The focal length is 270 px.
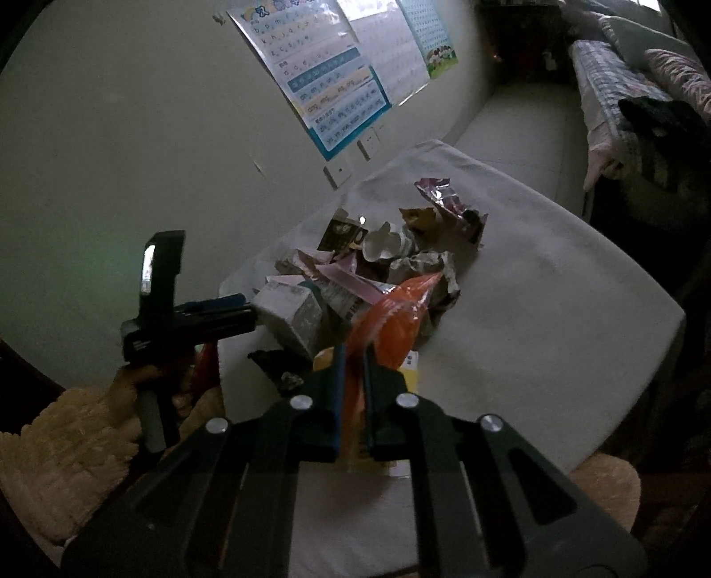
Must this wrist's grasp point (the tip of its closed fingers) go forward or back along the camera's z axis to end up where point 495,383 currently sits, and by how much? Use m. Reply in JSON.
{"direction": "forward", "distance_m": 0.085}

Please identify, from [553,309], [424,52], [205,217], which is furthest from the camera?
[424,52]

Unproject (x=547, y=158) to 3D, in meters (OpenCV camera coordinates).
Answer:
(0.863, -0.549, 0.908)

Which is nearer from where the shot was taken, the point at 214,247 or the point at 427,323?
the point at 427,323

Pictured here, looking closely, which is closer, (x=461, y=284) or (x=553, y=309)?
(x=553, y=309)

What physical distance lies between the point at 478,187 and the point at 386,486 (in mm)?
404

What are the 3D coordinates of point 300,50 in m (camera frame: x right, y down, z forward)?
(-0.162, -0.679, 0.582)

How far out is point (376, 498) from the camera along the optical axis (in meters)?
0.193

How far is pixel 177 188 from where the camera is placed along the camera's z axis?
518 mm

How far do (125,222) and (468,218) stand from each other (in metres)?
0.670

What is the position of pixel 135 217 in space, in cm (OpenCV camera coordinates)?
(-50.3, -14.4, 46.3)

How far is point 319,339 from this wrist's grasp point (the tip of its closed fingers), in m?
0.132

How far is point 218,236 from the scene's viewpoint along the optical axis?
63.6 cm

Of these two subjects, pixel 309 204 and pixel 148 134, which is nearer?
pixel 148 134

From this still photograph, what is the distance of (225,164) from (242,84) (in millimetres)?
224

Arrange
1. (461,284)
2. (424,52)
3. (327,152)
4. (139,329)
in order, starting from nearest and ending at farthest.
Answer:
(139,329) < (461,284) < (327,152) < (424,52)

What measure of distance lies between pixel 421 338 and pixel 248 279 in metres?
0.345

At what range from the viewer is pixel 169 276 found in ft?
0.637

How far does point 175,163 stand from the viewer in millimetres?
494

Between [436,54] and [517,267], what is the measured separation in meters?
1.342

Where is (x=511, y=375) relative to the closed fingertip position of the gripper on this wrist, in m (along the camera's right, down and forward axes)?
(0.143, 0.051, 0.082)

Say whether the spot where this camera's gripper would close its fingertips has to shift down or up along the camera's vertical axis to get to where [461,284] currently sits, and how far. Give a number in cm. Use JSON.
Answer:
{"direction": "up", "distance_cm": 3.2}

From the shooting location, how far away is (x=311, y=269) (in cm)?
37.2

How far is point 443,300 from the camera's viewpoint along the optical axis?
0.253 metres

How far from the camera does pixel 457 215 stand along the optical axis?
305mm

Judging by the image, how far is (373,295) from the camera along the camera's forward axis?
22.3 centimetres
